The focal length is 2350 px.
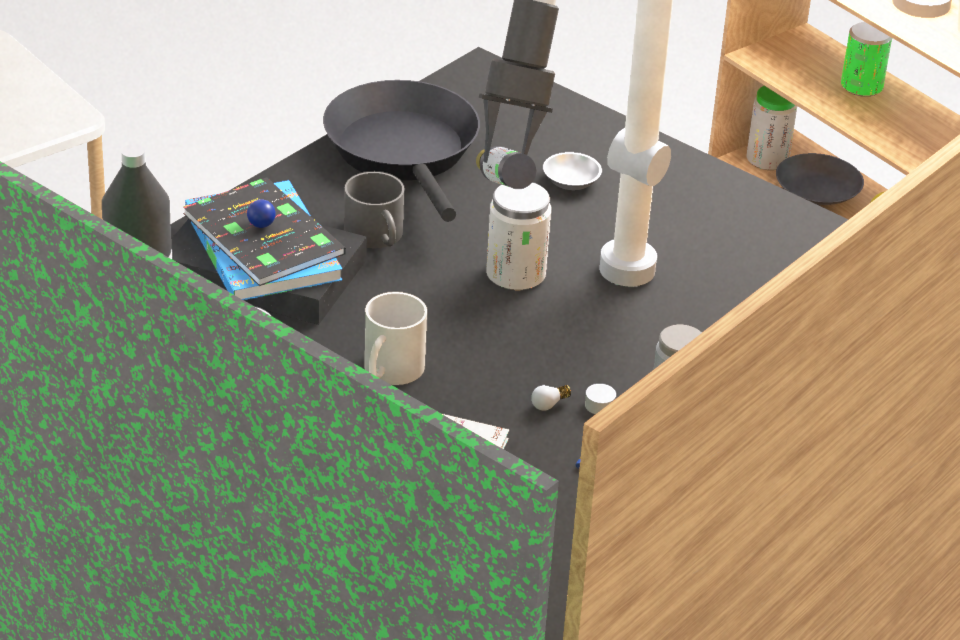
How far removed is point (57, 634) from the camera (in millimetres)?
3157

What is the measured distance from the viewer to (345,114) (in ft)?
11.916

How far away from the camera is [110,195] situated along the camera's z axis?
118.89 inches

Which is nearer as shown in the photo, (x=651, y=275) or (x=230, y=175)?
(x=651, y=275)

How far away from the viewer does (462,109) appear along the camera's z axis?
11.922ft

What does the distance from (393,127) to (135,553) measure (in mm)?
972

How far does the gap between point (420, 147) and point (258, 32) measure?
6.325 ft

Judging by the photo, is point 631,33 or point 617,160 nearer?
point 617,160

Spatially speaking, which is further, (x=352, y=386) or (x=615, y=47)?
(x=615, y=47)

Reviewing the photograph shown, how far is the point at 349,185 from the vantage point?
11.123 ft

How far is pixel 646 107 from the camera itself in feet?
10.413

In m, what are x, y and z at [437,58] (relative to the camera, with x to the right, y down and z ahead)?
(-0.097, -0.600, 5.380)

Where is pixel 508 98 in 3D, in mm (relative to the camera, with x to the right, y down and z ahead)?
(35, -275, 2913)

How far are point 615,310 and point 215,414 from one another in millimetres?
808

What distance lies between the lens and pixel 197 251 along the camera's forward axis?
3286 millimetres

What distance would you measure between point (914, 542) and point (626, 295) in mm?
540

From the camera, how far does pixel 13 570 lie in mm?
3156

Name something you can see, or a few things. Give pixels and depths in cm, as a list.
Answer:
- mug (395, 337): 309.1 cm
- pan (403, 132): 362.8 cm
